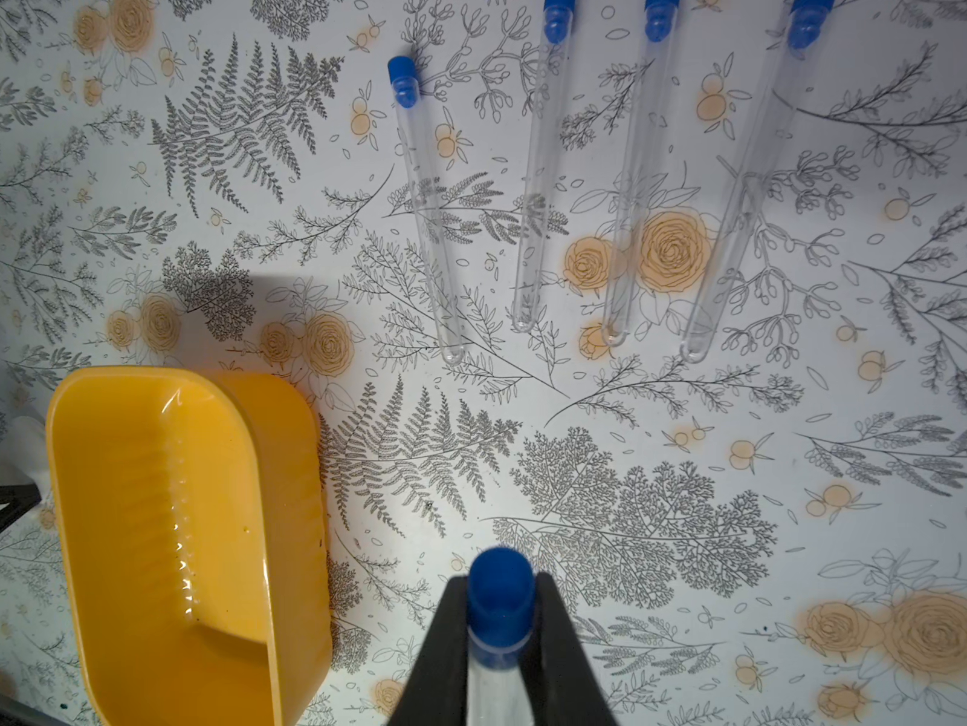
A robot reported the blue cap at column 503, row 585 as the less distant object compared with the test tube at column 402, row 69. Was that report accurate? Yes
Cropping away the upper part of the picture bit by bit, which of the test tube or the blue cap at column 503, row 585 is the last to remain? The blue cap
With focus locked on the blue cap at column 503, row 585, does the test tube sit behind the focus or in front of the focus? Behind the focus
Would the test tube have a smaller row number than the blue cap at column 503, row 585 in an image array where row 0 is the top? Yes
